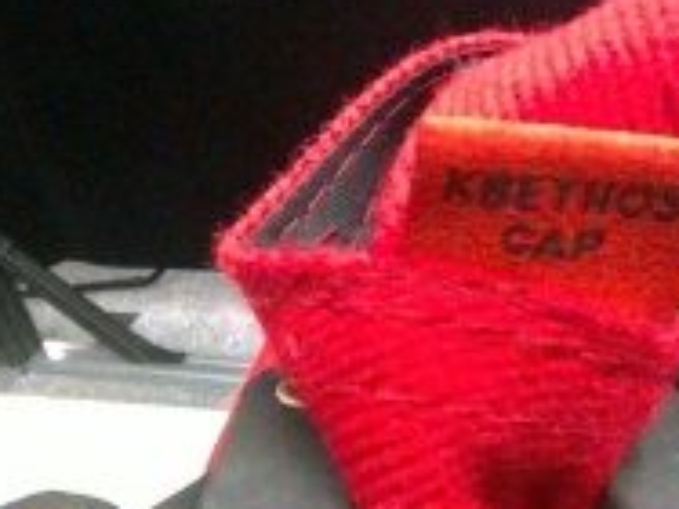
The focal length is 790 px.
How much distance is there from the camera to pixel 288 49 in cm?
122.3

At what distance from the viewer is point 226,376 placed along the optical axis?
150.7 centimetres

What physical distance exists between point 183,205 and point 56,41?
35.2cm

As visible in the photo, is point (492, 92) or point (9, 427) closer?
point (492, 92)

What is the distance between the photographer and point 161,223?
1.48 metres

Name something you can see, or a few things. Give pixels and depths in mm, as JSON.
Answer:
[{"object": "orange label", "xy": [575, 205], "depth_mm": 62}]

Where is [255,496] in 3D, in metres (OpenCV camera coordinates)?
(-0.007, 0.020, 0.067)

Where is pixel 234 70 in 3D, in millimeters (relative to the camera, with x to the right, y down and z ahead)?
(-170, -296, 1266)

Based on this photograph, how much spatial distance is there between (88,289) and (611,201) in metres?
1.86

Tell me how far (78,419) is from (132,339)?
1.05m

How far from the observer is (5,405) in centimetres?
55.3

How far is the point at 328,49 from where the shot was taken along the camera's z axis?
47.49 inches

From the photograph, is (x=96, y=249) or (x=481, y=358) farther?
(x=96, y=249)

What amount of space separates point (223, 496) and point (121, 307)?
1759 millimetres

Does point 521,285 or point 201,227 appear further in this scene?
point 201,227

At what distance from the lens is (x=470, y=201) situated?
6.3 centimetres

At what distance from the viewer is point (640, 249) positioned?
6.4cm

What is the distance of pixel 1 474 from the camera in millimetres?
495
